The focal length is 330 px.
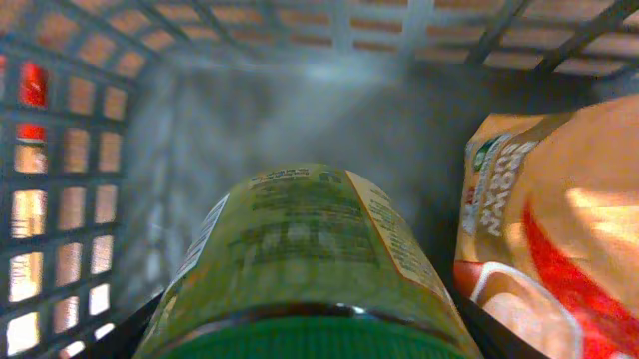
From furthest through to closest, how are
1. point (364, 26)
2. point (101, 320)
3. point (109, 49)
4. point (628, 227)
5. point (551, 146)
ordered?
1. point (101, 320)
2. point (109, 49)
3. point (364, 26)
4. point (551, 146)
5. point (628, 227)

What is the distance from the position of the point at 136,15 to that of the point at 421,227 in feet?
0.682

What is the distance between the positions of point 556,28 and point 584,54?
30mm

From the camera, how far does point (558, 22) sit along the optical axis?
13.4 cm

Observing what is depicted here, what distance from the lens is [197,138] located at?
229mm

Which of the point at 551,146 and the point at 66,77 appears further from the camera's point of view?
the point at 66,77

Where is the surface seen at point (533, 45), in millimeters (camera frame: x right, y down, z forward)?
(104, -64, 154)

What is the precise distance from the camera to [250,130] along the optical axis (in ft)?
0.734

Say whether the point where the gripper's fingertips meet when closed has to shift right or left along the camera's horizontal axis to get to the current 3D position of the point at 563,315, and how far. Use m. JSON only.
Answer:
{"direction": "right", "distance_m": 0.081}

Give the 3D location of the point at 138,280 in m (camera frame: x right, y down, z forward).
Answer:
(-0.134, 0.077, 0.241)

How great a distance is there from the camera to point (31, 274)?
0.583 ft

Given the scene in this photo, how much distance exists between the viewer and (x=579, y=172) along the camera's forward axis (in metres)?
0.101

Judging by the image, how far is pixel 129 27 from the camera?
0.598ft

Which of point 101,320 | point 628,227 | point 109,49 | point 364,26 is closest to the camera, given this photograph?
point 628,227

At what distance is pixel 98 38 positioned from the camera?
0.178 meters

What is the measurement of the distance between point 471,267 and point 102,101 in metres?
0.231

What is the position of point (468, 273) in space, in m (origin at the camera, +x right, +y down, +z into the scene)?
(0.070, 0.044, 0.149)

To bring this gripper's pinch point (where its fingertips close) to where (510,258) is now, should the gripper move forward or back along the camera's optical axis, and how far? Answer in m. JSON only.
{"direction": "forward", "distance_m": 0.030}

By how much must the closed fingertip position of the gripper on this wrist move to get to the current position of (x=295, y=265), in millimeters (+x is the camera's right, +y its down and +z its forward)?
(-4, -18, -34)

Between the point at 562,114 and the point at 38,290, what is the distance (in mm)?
272

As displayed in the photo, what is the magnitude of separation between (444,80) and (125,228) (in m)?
0.242

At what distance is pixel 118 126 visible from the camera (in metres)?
0.217

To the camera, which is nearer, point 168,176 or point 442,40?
point 442,40

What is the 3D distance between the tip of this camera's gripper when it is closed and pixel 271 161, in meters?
0.139

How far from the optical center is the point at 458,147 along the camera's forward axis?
0.203 m
